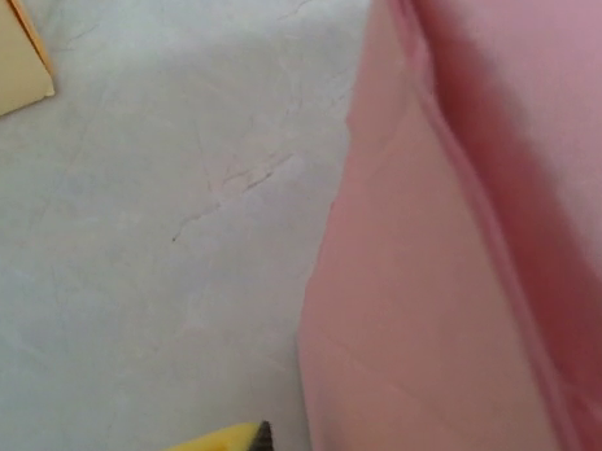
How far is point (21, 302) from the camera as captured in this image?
12.3 centimetres

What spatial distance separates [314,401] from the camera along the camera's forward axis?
10.9cm

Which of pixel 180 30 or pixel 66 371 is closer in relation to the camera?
pixel 66 371

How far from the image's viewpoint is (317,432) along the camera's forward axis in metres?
0.110

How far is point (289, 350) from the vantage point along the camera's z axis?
0.124m

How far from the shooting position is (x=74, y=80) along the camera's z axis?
145mm

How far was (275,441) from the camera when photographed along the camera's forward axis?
0.117m

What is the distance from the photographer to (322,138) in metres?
0.146

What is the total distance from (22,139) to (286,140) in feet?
0.223

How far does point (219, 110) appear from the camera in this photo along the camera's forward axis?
0.479ft

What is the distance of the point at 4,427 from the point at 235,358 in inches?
2.04

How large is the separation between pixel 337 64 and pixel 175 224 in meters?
0.068

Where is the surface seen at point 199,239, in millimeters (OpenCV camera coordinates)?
(-26, 4, 132)

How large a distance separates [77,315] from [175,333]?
2.3 cm

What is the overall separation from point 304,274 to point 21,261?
0.224 feet

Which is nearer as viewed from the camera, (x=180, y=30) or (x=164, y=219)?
(x=164, y=219)

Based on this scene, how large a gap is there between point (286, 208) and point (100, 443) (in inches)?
2.81

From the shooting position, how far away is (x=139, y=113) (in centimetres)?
14.4

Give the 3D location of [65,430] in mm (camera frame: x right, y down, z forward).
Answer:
(-52, 46, 114)

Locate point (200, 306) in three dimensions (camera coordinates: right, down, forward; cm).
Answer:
(-2.5, 2.0, 12.6)
